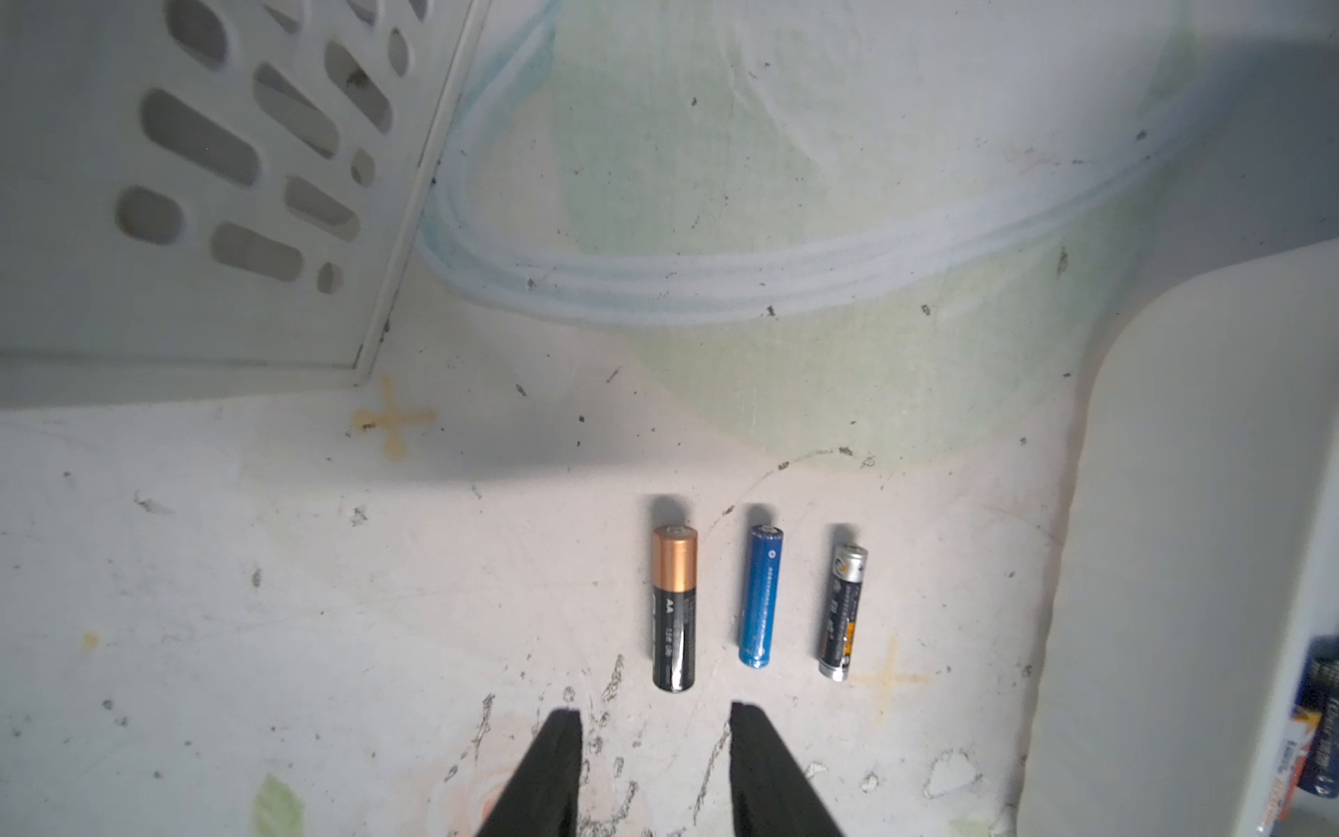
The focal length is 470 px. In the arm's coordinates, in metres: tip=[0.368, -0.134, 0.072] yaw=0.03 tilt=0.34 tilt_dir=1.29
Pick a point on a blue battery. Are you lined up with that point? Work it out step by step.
Blue battery: pixel (764, 536)
Where the gripper would land: (637, 575)
Gap right in the image ≈ 0.040 m
Gap up in the image ≈ 0.014 m
Image right, in the arm's axes = (cos(yaw), sin(yaw)) = (cos(0.03), sin(0.03)) = (1.000, 0.030)
Image up, in the arm's axes = (-sin(yaw), cos(yaw)) = (-0.030, 1.000)
Move = gap right · image right + gap up · image up = 0.040 · (1.000, 0.030) + 0.014 · (-0.030, 1.000) = (0.040, 0.015) m
Target = tip + move = (0.368, -0.134) + (0.040, 0.015) = (0.408, -0.119) m
Distance to move = √(0.040² + 0.015²) = 0.043 m
Lined up (within 0.02 m)? 0.043 ≥ 0.02, so no
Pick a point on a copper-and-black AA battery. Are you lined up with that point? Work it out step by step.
Copper-and-black AA battery: pixel (676, 538)
Where the gripper would land: (637, 575)
Gap right in the image ≈ 0.011 m
Gap up in the image ≈ 0.015 m
Image right, in the arm's axes = (cos(yaw), sin(yaw)) = (cos(0.03), sin(0.03)) = (1.000, 0.030)
Image up, in the arm's axes = (-sin(yaw), cos(yaw)) = (-0.030, 1.000)
Move = gap right · image right + gap up · image up = 0.011 · (1.000, 0.030) + 0.015 · (-0.030, 1.000) = (0.011, 0.015) m
Target = tip + move = (0.368, -0.134) + (0.011, 0.015) = (0.379, -0.119) m
Distance to move = √(0.011² + 0.015²) = 0.019 m
Lined up (within 0.02 m)? 0.019 < 0.02, so yes
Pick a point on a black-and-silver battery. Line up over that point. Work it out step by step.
Black-and-silver battery: pixel (848, 556)
Where the gripper would land: (637, 575)
Gap right in the image ≈ 0.068 m
Gap up in the image ≈ 0.007 m
Image right, in the arm's axes = (cos(yaw), sin(yaw)) = (cos(0.03), sin(0.03)) = (1.000, 0.030)
Image up, in the arm's axes = (-sin(yaw), cos(yaw)) = (-0.030, 1.000)
Move = gap right · image right + gap up · image up = 0.068 · (1.000, 0.030) + 0.007 · (-0.030, 1.000) = (0.068, 0.009) m
Target = tip + move = (0.368, -0.134) + (0.068, 0.009) = (0.436, -0.125) m
Distance to move = √(0.068² + 0.009²) = 0.069 m
Lined up before moving (within 0.02 m)? 0.069 ≥ 0.02, so no
